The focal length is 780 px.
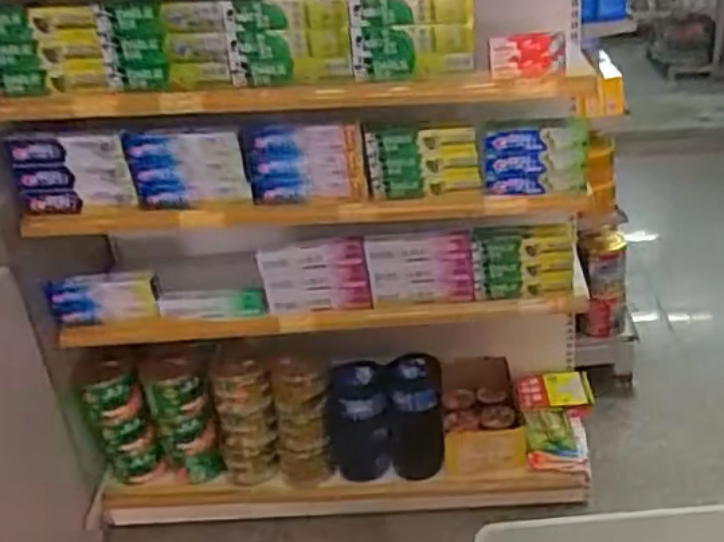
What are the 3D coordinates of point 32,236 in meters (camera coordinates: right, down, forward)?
(-0.654, -0.071, 1.738)

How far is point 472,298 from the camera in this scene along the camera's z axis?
170.0cm

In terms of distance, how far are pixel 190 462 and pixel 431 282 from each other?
2.495ft

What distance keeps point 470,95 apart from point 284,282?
1.918 feet

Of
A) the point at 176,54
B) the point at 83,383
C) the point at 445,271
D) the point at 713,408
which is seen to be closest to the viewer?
the point at 176,54

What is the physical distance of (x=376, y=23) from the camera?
57.17 inches

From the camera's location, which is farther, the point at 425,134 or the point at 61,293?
the point at 61,293

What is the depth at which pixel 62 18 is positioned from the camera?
5.001ft

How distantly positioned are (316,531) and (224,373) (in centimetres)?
48.6

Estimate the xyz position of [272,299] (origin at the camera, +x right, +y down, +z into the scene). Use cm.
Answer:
(-18.7, 6.3, 178.5)

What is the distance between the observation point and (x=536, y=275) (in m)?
1.66

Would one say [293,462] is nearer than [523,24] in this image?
No

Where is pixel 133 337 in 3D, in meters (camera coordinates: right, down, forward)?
(-0.492, 0.147, 1.859)

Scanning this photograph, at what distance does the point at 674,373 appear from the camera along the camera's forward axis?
2.23 meters

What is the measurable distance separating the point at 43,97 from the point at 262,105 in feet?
1.32

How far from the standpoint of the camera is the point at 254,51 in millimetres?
1516

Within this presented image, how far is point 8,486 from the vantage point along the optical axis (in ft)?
6.68

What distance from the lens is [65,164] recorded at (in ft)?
5.44

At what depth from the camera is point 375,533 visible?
1.98m

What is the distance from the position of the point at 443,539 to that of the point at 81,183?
3.845 ft

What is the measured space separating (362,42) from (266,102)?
22.2 centimetres

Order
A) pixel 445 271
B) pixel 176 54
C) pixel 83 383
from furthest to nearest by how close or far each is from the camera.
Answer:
1. pixel 83 383
2. pixel 445 271
3. pixel 176 54
